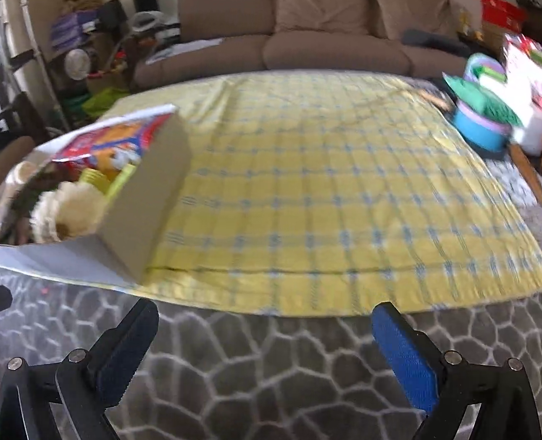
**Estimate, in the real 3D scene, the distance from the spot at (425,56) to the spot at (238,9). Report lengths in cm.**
104.5

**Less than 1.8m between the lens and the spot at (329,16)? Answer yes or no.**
yes

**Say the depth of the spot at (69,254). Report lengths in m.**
0.143

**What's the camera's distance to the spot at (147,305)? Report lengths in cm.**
9.4

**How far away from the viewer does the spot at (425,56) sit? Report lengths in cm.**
82.8

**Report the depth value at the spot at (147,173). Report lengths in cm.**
19.2

